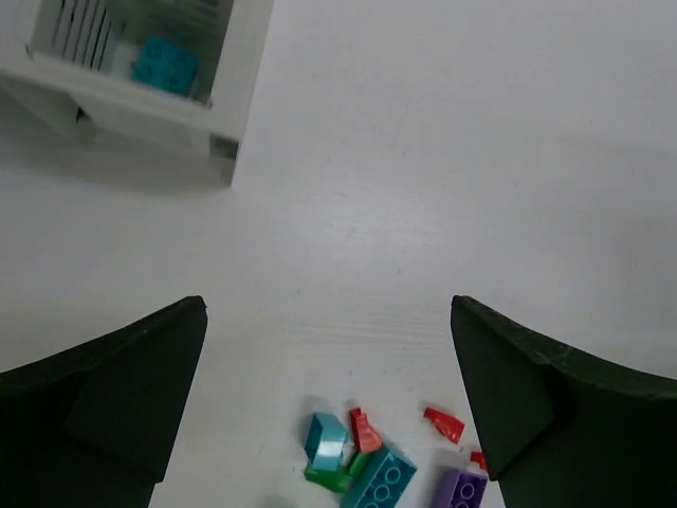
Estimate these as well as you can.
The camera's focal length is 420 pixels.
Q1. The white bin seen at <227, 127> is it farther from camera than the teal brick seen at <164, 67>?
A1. No.

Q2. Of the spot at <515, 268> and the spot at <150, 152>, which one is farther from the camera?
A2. The spot at <515, 268>.

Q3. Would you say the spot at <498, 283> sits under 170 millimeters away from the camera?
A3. No.

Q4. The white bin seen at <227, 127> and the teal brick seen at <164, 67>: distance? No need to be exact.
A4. Roughly 113 millimeters.

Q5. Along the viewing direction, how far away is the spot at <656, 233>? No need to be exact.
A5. Roughly 444 millimeters.

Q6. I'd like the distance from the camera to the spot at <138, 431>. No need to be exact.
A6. Roughly 103 millimeters.

